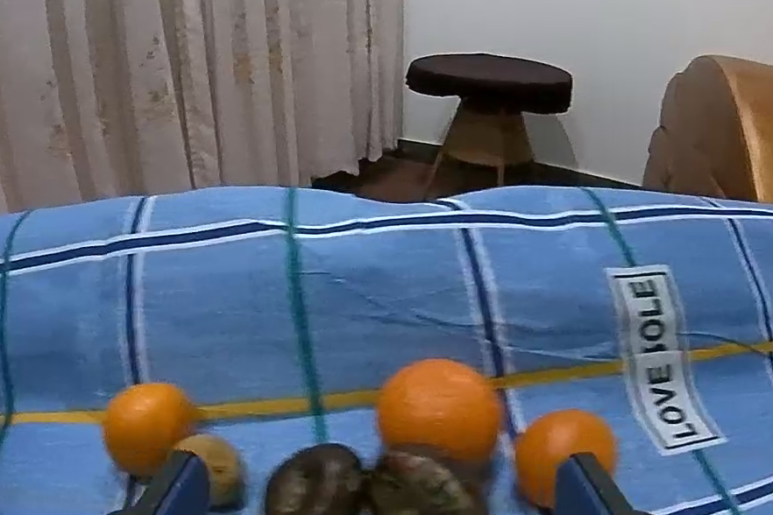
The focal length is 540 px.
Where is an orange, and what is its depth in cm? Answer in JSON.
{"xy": [443, 405], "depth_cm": 18.4}
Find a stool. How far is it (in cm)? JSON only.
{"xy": [497, 88], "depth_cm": 166.2}
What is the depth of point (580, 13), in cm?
188.3
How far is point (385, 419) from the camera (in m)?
0.189
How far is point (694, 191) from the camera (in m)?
1.229
